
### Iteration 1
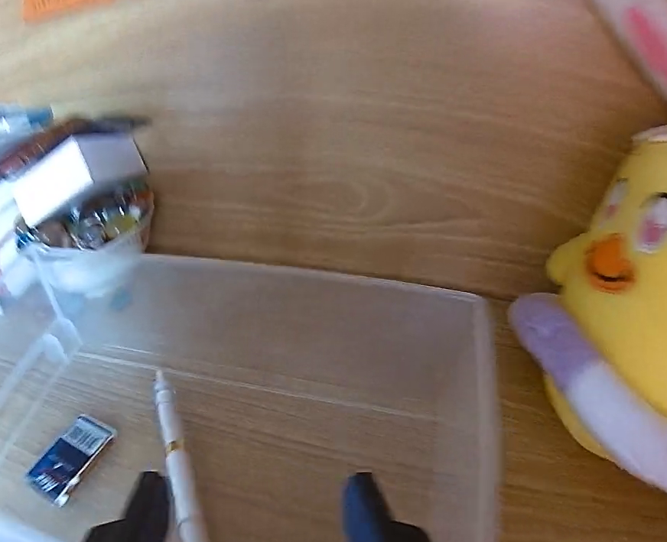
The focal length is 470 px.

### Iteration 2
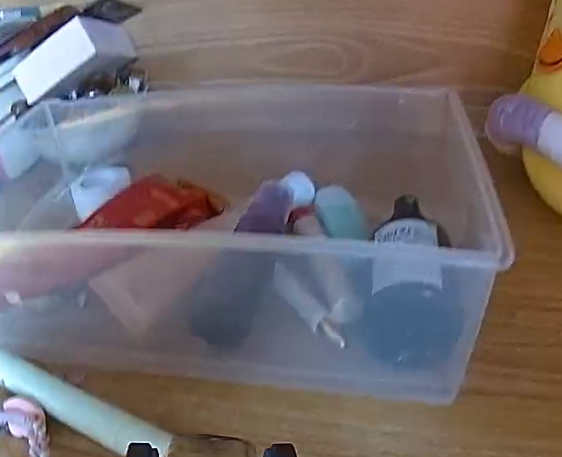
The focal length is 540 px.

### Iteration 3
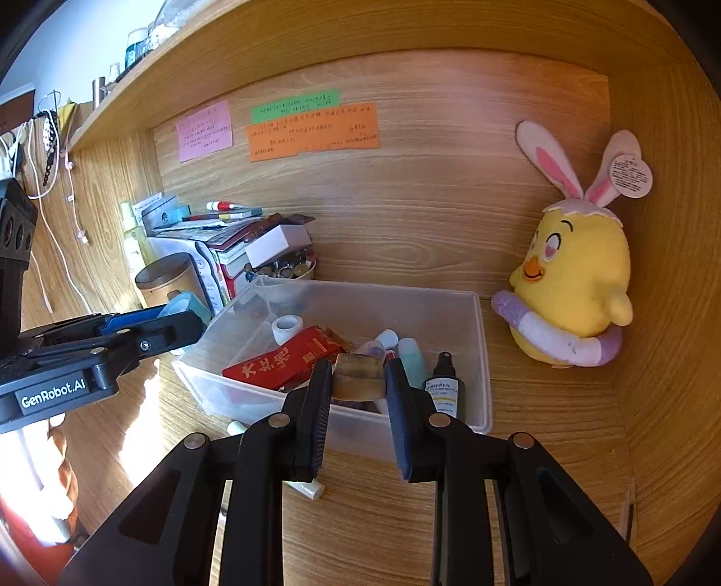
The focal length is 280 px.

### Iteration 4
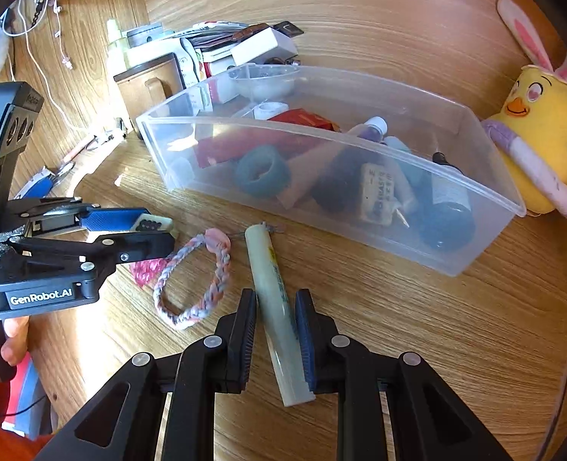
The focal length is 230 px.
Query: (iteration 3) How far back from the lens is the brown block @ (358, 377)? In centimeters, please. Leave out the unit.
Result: 12.4
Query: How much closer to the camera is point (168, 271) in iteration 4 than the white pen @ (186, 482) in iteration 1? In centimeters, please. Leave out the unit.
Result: 5.9
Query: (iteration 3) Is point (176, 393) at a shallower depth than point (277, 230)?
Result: yes
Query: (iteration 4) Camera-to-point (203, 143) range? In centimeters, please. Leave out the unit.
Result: 13.8
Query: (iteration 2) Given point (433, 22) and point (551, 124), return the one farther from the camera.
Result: point (433, 22)
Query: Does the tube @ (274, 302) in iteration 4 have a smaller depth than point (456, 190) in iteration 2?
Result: yes
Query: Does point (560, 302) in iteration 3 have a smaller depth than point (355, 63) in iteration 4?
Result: yes
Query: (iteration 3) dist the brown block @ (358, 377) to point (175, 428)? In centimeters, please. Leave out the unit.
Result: 24.3
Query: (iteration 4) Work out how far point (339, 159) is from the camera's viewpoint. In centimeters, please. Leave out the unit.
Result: 10.8
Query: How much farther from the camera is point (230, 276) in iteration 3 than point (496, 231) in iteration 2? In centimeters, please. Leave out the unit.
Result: 21.4
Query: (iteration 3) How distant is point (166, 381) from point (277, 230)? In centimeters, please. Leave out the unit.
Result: 25.1
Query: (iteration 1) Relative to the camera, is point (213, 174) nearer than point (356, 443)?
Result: no
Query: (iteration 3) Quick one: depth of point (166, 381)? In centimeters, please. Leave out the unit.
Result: 28.6
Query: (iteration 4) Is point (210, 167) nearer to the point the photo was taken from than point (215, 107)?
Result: yes
